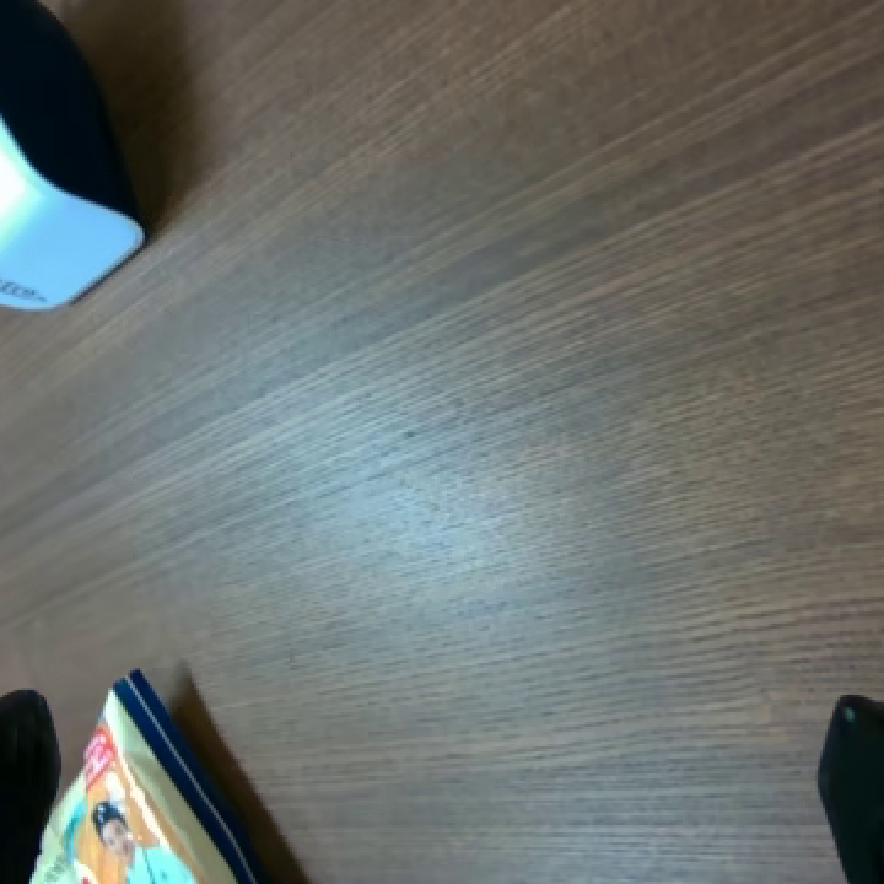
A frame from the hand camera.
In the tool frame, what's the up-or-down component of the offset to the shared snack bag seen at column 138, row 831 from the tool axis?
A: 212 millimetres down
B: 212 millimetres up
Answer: A
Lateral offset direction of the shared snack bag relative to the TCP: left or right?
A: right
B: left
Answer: B
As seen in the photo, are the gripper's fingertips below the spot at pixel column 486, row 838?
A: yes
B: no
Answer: B
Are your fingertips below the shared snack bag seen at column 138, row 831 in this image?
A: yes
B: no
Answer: B
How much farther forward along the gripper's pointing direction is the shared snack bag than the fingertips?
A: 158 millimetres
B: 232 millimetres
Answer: A
